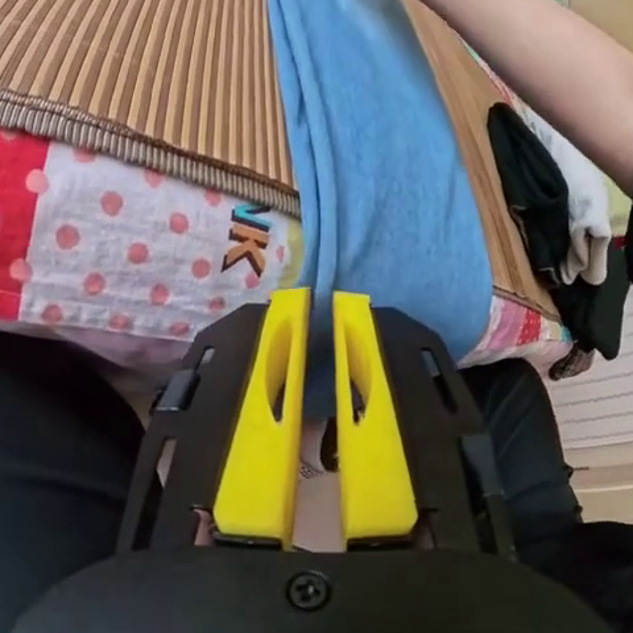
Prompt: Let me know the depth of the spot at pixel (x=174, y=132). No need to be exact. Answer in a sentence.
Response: The camera is 13 centimetres from the spot at pixel (x=174, y=132).

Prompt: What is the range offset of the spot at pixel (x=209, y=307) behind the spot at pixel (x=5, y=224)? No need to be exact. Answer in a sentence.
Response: The gap is 6 centimetres.

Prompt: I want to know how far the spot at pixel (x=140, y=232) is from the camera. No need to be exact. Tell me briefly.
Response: Depth: 12 centimetres.

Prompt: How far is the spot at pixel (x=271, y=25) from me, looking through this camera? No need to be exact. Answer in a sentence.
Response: It's about 20 centimetres away.

